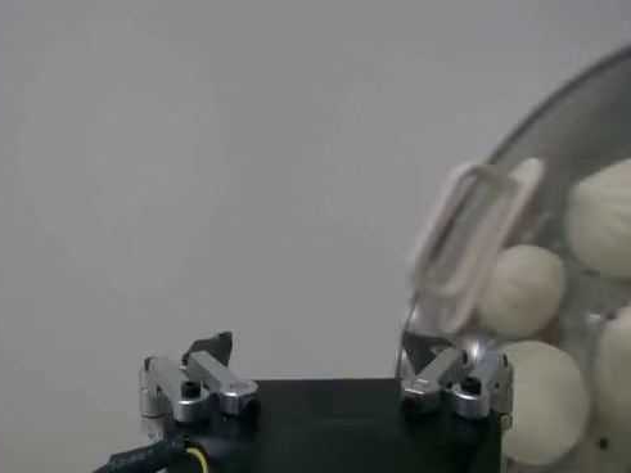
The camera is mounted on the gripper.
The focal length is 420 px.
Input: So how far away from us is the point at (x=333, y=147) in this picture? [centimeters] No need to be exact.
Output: 59 centimeters.
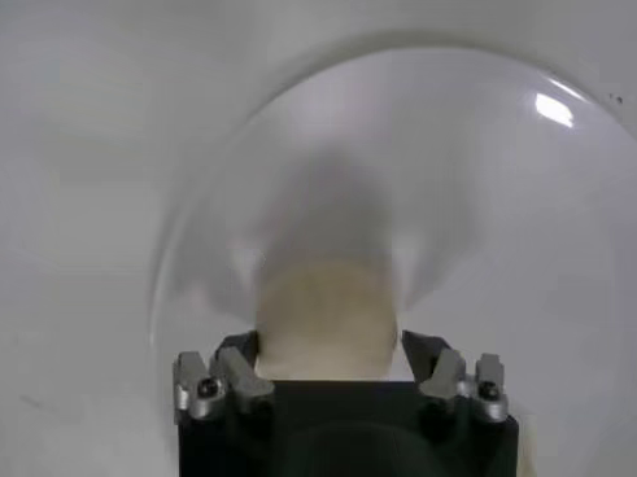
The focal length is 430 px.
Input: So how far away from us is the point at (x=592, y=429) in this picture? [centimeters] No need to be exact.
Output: 26 centimeters.
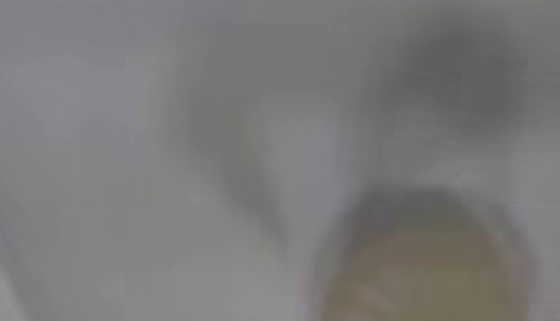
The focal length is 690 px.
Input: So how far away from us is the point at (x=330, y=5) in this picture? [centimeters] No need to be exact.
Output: 27 centimeters.
